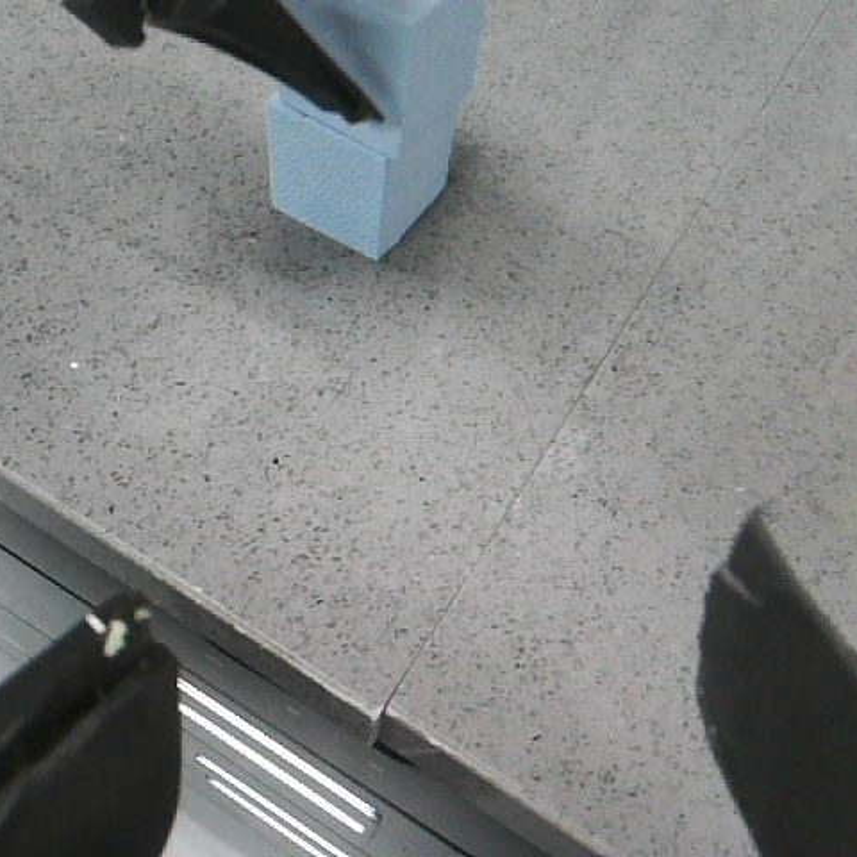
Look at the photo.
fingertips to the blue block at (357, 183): 28.3 centimetres
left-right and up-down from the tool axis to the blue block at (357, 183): 2.9 centimetres left; 3.0 centimetres up
